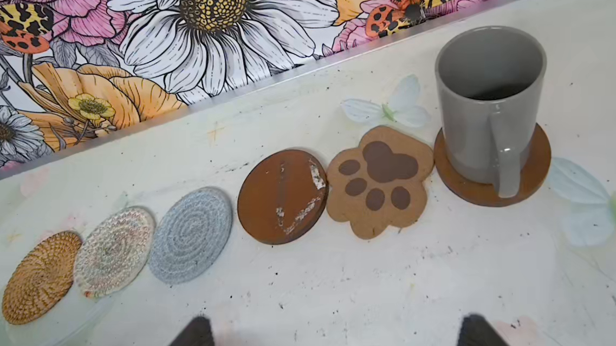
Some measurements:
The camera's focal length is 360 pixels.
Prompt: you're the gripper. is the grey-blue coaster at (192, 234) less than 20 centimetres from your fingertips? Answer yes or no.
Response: no

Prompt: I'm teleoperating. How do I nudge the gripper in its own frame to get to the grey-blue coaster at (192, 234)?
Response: The gripper should go 16.4 centimetres to the left, 21.0 centimetres down and 27.1 centimetres forward.

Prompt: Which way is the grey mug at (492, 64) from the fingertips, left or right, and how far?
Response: It comes to 14.3 centimetres to the right.

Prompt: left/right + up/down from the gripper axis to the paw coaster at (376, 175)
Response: The alignment correction needed for the paw coaster at (376, 175) in the gripper frame is 4.9 centimetres to the right and 13.6 centimetres down.

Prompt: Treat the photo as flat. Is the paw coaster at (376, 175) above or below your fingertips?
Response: In the photo, the paw coaster at (376, 175) is above the fingertips.

